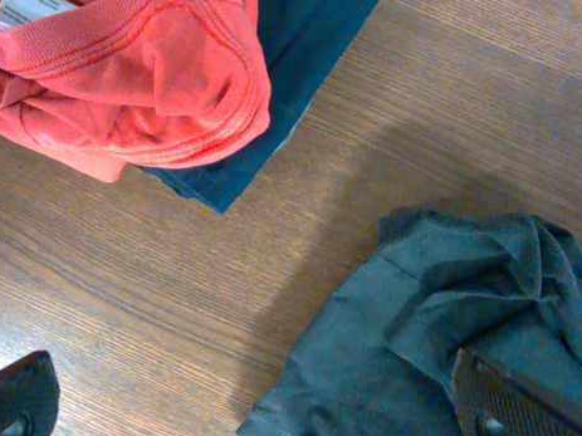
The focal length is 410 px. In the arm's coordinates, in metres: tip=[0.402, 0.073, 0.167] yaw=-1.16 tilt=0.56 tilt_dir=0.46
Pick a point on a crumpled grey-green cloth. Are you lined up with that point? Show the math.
Crumpled grey-green cloth: pixel (470, 327)
Where the gripper would land: (262, 305)
Gap right in the image ~ 0.131 m
Gap up in the image ~ -0.012 m
Image right, in the arm's axes = (cos(yaw), sin(yaw)) = (cos(-1.16), sin(-1.16)) = (0.399, -0.917)
Image up, in the arm's axes = (-sin(yaw), cos(yaw)) = (0.917, 0.399)
Move = gap right * image right + gap up * image up = 0.131 * (0.399, -0.917) + (-0.012) * (0.917, 0.399) = (0.041, -0.125) m
Goal = tip + move = (0.402, 0.073) + (0.041, -0.125) = (0.443, -0.052) m
Distance to move = sqrt(0.041**2 + (-0.125)**2) = 0.132 m
Lined up (within 0.02 m)? 0.132 >= 0.02, so no
